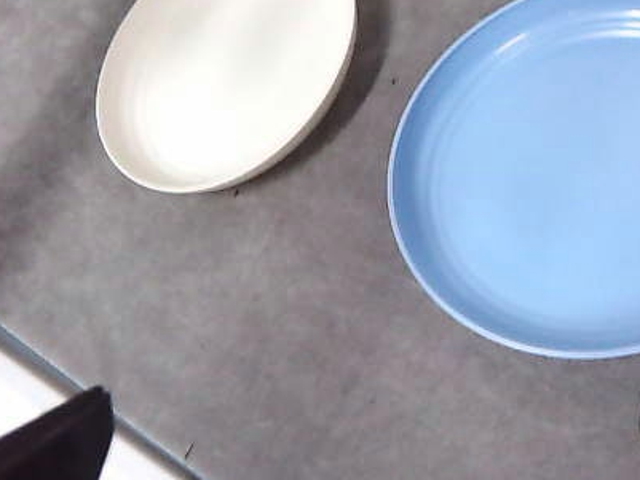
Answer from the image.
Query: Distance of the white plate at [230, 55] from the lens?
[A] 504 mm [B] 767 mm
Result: [A]
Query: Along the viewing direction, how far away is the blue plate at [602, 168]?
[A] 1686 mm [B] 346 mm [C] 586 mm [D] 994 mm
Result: [B]
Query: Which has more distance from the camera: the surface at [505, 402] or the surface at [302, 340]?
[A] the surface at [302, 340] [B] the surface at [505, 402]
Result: [A]
